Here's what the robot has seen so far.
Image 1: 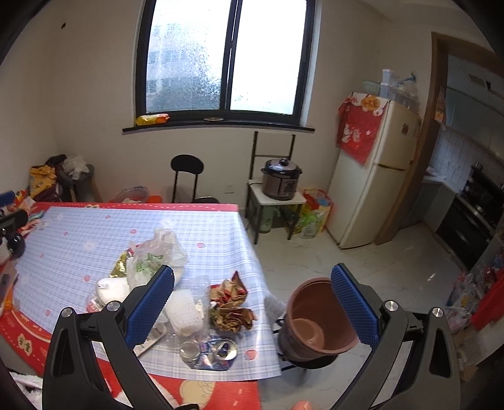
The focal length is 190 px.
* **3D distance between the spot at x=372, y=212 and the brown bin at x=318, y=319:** 122 cm
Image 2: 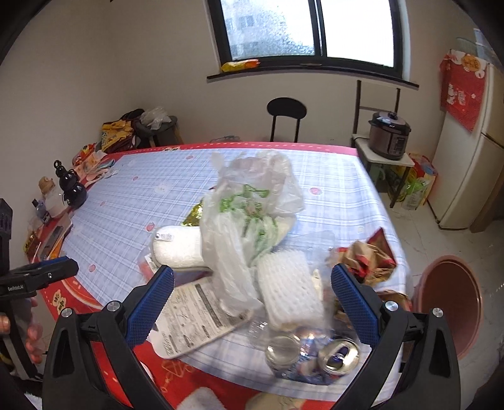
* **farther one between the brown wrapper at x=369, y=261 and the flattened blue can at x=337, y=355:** The brown wrapper
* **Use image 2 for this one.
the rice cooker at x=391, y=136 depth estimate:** 85 cm
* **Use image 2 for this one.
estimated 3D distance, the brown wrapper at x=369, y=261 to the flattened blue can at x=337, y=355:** 13 cm
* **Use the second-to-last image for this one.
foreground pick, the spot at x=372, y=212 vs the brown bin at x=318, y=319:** The brown bin at x=318, y=319
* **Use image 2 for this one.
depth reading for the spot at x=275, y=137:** 141 cm
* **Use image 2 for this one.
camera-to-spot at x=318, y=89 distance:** 109 cm
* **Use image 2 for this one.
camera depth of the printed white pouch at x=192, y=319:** 25 cm
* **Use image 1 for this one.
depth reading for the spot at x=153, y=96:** 118 cm
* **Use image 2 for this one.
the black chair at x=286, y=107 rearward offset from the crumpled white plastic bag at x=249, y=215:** 69 cm
